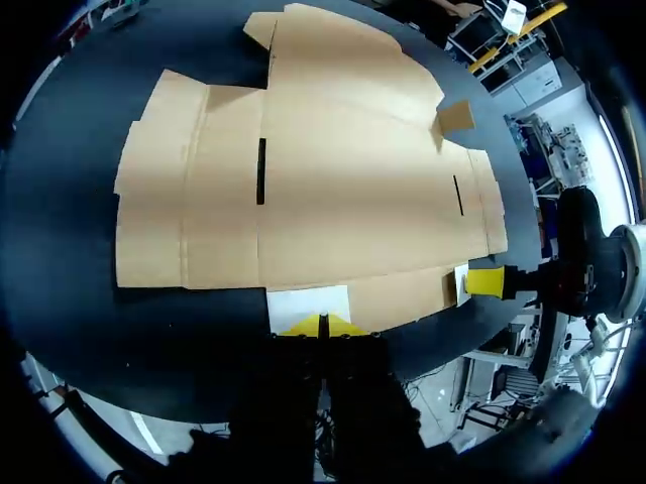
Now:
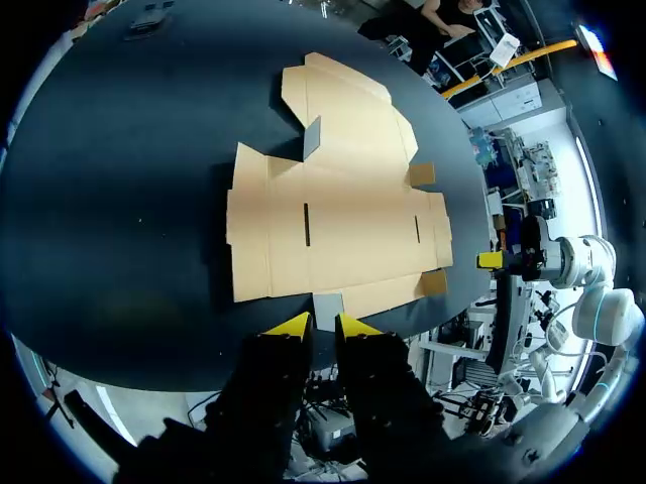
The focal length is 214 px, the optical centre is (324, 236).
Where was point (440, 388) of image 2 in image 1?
[478, 399]
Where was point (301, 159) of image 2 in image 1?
[263, 86]
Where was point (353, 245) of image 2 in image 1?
[353, 206]
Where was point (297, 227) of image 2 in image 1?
[242, 175]
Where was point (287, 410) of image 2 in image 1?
on the gripper
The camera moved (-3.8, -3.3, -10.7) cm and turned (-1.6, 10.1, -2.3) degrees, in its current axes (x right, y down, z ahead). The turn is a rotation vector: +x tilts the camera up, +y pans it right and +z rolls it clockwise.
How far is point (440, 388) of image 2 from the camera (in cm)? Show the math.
Match in image 1: (478, 399)
Lens distortion: too large to triangulate
Estimated depth ~ 126.6 cm
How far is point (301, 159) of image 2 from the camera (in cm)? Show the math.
Match in image 1: (263, 86)
Lens distortion: too large to triangulate
Estimated depth ~ 22.1 cm
